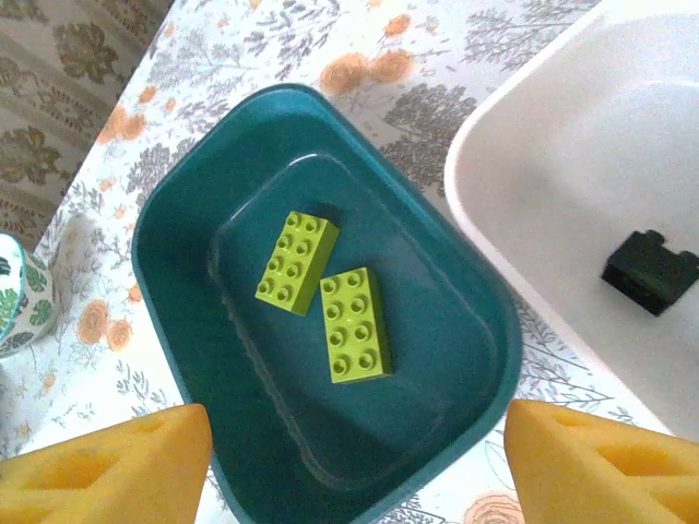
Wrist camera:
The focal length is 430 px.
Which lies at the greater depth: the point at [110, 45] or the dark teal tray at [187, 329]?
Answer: The point at [110, 45]
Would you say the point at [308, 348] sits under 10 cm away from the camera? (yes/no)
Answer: No
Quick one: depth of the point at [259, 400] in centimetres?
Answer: 26.6 cm
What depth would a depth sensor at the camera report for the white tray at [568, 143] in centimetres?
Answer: 24.5 cm
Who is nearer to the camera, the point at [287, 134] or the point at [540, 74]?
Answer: The point at [540, 74]
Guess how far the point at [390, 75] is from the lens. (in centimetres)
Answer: 32.0 cm
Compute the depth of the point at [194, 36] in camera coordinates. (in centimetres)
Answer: 44.4 cm
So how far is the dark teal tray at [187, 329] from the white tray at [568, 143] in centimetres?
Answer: 25.4 cm
